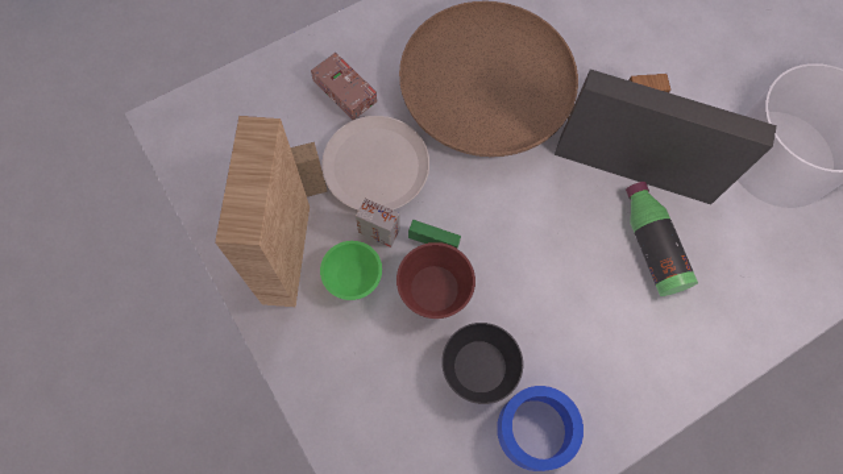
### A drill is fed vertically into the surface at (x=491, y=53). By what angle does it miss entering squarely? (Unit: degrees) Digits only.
0

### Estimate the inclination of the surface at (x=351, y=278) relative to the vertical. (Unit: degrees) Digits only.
90

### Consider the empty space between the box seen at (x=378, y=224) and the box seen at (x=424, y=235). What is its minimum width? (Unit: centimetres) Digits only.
1.6

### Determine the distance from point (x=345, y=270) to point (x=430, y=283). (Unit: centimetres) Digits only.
12.0

